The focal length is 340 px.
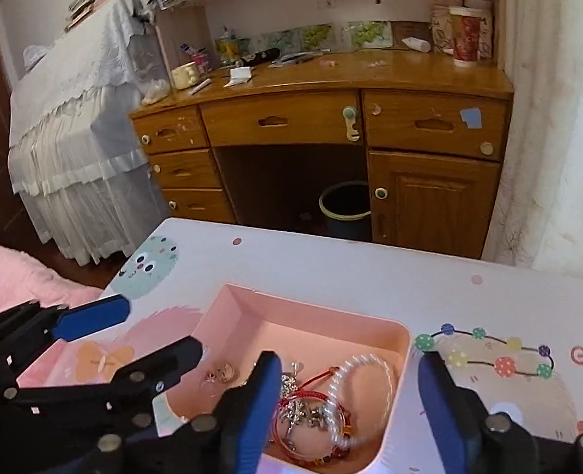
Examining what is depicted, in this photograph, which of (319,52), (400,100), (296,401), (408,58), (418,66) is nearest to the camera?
(296,401)

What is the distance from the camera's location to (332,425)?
22.0cm

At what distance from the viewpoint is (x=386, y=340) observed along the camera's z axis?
25.6cm

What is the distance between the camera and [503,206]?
0.626 m

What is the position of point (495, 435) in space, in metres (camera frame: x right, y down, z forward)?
(0.049, 0.048, 0.060)

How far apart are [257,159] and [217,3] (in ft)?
2.506

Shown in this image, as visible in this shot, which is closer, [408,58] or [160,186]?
[408,58]

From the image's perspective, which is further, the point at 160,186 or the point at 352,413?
the point at 160,186

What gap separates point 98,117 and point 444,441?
53.61 inches

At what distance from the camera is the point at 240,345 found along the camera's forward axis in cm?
30.6

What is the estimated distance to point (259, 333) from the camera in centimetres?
31.3

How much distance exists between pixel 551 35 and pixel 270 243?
51.6 centimetres

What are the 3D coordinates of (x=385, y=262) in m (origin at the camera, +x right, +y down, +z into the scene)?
(0.101, 0.027, 0.348)

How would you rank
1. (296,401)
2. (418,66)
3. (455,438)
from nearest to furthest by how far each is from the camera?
(455,438) → (296,401) → (418,66)

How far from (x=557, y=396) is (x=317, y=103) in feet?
2.504

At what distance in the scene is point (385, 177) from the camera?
831mm

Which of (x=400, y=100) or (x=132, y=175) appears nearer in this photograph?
(x=400, y=100)

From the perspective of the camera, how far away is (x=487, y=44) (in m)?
0.777

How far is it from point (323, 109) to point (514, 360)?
2.319ft

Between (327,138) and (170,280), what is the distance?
57.4 centimetres

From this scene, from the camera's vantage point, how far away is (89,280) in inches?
61.06

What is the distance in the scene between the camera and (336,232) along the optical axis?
3.803ft

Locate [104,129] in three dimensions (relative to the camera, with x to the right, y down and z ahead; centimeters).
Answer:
(-72.9, -41.9, 108.9)
